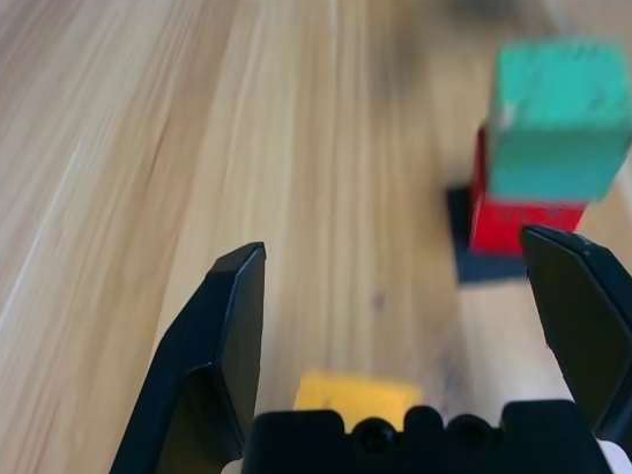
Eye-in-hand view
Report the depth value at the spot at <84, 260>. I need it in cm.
24.6
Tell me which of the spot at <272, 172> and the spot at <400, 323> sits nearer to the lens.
spot at <400, 323>
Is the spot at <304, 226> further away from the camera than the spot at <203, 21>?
no
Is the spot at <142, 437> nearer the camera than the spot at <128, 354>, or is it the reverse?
spot at <142, 437>
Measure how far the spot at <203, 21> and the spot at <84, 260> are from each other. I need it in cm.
21.2
